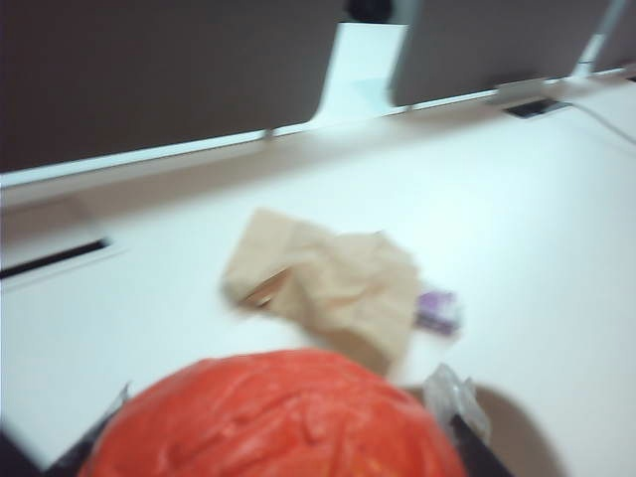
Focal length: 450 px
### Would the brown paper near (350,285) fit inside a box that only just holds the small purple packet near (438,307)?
no

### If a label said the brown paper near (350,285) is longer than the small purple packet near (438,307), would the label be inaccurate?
no

